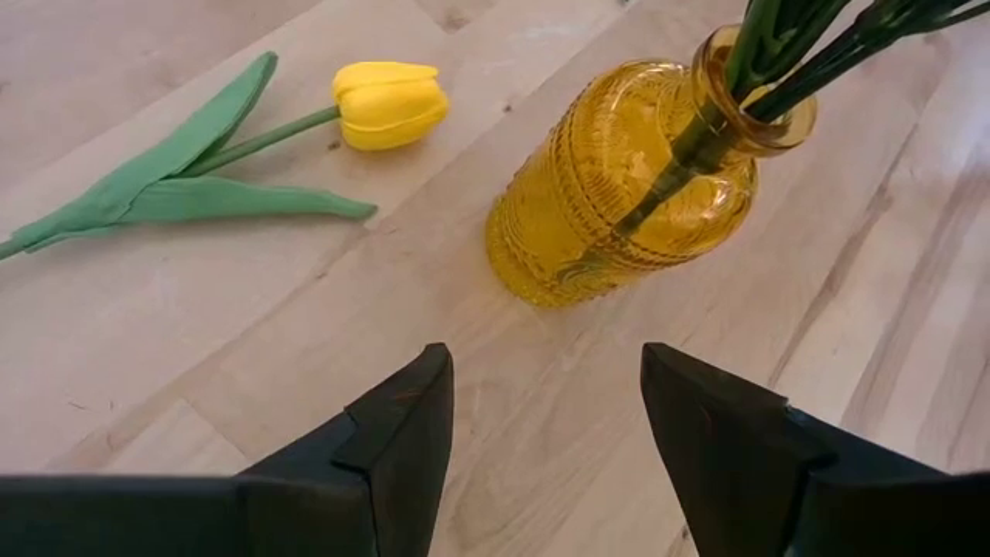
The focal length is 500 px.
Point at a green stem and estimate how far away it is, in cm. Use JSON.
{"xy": [328, 115], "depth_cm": 19.6}
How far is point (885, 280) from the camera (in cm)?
29.6
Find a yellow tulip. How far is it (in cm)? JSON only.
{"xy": [390, 98], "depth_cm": 19.3}
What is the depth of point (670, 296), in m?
0.247
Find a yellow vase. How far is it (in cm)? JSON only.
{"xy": [630, 192], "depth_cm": 14.0}
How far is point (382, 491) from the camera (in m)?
0.063
